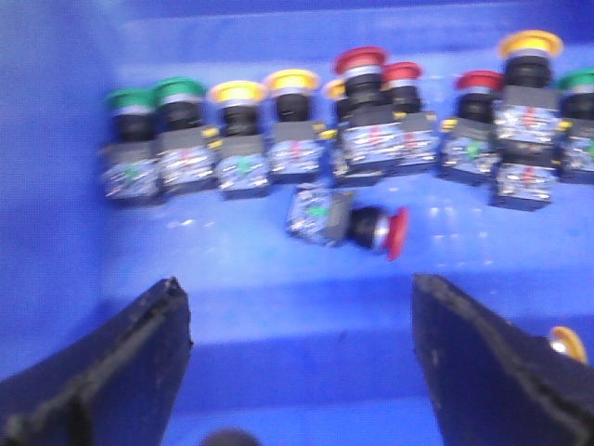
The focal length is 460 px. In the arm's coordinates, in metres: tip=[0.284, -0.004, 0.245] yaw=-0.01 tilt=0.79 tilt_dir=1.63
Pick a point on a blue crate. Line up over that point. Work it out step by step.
Blue crate: pixel (303, 361)
Spot straight below the gripper: (304, 383)
Gap right in the picture ≈ 0.000 m
Gap up in the picture ≈ 0.013 m
Picture right, in the arm's axes = (cos(yaw), sin(yaw)) = (cos(-0.01), sin(-0.01)) = (1.000, -0.010)
Picture up, in the arm's axes = (-sin(yaw), cos(yaw)) = (0.010, 1.000)
Move = gap right · picture right + gap up · picture up = 0.000 · (1.000, -0.010) + 0.013 · (0.010, 1.000) = (0.000, 0.013) m
Goal = tip + move = (0.284, -0.004) + (0.000, 0.013) = (0.284, 0.009) m
Length of the move = √(0.000² + 0.013²) = 0.013 m
Lined up before the move (within 0.02 m)? 0.013 < 0.02, so yes
